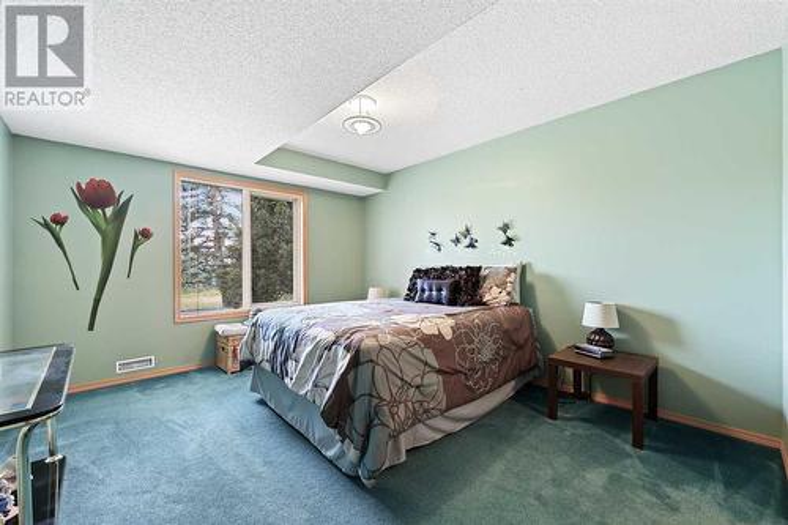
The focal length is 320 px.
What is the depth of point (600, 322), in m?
2.543
